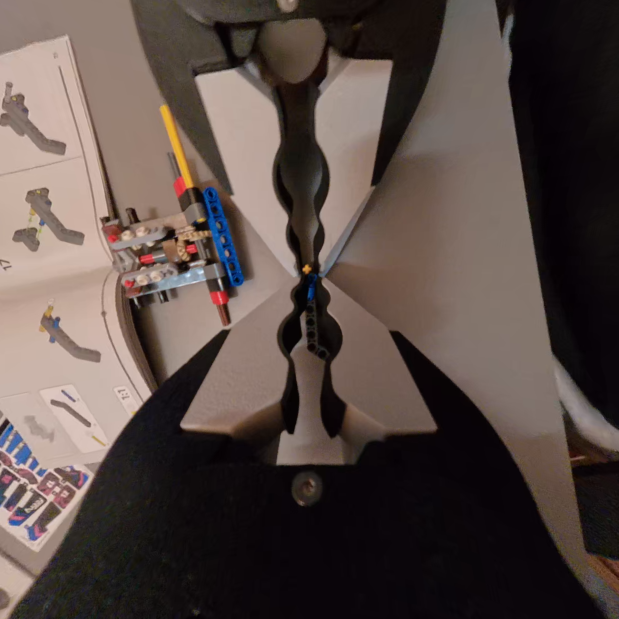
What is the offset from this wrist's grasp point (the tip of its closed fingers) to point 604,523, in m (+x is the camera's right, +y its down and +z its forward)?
(0.243, 0.191, 0.061)

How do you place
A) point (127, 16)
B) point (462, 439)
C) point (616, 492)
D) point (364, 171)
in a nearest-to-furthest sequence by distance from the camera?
1. point (462, 439)
2. point (364, 171)
3. point (127, 16)
4. point (616, 492)

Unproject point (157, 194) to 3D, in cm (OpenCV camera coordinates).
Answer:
(-9.6, -7.3, 16.5)

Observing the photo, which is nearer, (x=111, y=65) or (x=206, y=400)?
(x=206, y=400)

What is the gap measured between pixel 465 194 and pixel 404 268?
5.6 cm

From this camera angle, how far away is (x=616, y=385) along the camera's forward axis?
6.59 inches

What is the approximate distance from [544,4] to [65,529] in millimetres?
476

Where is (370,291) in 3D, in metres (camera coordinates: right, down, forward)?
(0.039, -0.011, 0.167)

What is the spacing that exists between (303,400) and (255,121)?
0.507 feet

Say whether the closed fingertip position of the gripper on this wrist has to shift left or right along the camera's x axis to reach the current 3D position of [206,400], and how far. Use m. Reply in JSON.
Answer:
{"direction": "left", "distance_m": 0.028}

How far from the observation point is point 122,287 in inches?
6.36

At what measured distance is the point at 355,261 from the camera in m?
0.165

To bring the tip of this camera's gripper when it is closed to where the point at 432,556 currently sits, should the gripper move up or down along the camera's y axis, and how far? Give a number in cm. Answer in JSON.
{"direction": "down", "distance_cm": 5.4}

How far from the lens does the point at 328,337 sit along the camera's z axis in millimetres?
104

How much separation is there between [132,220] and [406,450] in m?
0.176

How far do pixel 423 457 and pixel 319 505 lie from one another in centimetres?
2.6

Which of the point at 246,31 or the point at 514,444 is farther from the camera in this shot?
the point at 514,444

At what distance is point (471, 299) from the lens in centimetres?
16.5

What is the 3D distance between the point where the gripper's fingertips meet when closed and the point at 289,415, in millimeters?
90

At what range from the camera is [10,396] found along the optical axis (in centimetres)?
16.7

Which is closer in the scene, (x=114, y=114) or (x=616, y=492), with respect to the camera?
(x=114, y=114)

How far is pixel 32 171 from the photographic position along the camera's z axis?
0.536 feet

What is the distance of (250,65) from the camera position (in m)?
0.092

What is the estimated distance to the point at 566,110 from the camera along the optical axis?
0.485 ft

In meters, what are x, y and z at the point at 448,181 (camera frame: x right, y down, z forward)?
(0.084, -0.078, 0.157)

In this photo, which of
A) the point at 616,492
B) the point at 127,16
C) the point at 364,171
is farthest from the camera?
the point at 616,492

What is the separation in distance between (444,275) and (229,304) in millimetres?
139
